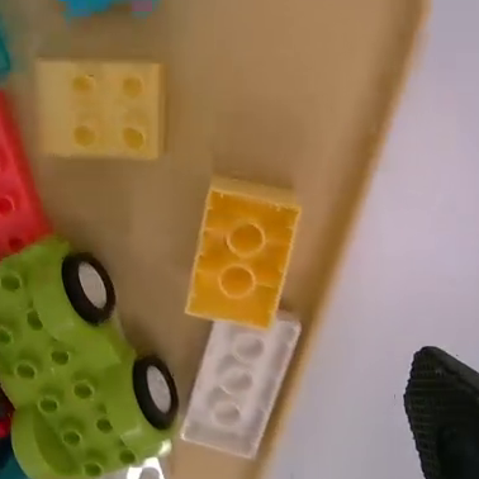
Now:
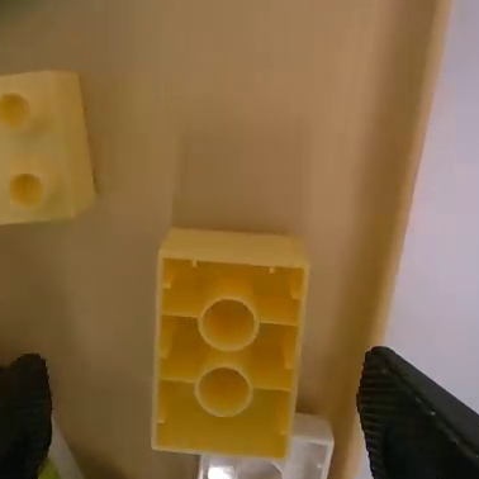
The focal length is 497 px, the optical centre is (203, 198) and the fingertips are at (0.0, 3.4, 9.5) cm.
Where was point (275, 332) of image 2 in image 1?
[274, 249]
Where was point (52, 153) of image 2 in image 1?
[153, 118]
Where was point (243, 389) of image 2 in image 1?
[249, 283]
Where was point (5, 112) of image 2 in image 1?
[127, 88]
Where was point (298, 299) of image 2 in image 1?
[291, 229]
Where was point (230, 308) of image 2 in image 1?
[248, 229]
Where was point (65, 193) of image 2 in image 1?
[156, 143]
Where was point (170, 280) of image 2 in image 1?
[213, 205]
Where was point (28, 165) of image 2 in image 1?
[136, 123]
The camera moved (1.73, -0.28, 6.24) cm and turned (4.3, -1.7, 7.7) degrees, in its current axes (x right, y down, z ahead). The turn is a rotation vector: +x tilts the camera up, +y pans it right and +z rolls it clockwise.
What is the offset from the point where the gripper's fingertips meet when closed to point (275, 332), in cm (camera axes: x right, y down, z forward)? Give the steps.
Same point in image 1: (274, 249)
Lens distortion: small
With the camera's turn undone = (274, 249) rotated by (-4.3, 1.7, -7.7) degrees = (299, 276)
Shift in y = 276 - 332 = -56 px
Pixels from centre = 276 - 198 = 78 px
Depth = (focal length * move down - pixels from centre * move ahead) / shift = (497 * (-0.28) - 78 * 6.24) / (-56) = (-139.16 - 486.72) / (-56) = -625.88 / (-56) = 11.2 cm
Right of the camera = (x - centre x) * depth / focal length = (275 - 203) * 11.2 / 497 = 1.6 cm
Down from the camera = (y - centre y) * depth / focal length = (332 - 198) * 11.2 / 497 = 3.0 cm
From the fingertips = (right, down, depth) - fingertips = (1.6, 3.0, 11.2) - (0.0, 3.4, 9.5) = (1.6, -0.4, 1.7) cm
Between the fingers? no
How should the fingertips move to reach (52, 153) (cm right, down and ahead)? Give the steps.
Same point in image 1: (153, 118)
Lens distortion: small
With the camera's turn undone = (153, 118) rotated by (-4.3, 1.7, -7.7) degrees = (161, 162)
Shift in x = 161 - 52 = 109 px
Pixels from centre = 161 - 203 = -42 px
Depth = (focal length * move right - pixels from centre * move ahead) / shift = (497 * 1.73 - (-42) * 6.24) / 109 = (859.81 - (-262.08)) / 109 = 1121.89 / 109 = 10.3 cm
Right of the camera = (x - centre x) * depth / focal length = (52 - 203) * 10.3 / 497 = -3.1 cm
Down from the camera = (y - centre y) * depth / focal length = (153 - 198) * 10.3 / 497 = -0.9 cm
From the fingertips = (right, down, depth) - fingertips = (-3.1, -0.9, 10.3) - (0.0, 3.4, 9.5) = (-3.1, -4.3, 0.8) cm
Between the fingers? no
